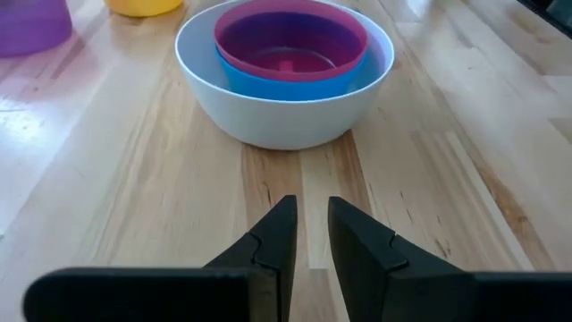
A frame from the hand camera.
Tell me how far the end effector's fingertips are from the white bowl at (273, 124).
Approx. 8.7cm
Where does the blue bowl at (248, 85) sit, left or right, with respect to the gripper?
Left
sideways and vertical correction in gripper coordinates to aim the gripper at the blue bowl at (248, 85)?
Left: 3.7cm / up: 3.8cm
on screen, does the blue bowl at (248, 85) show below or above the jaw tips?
Above
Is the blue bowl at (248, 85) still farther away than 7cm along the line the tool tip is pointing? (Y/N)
Y
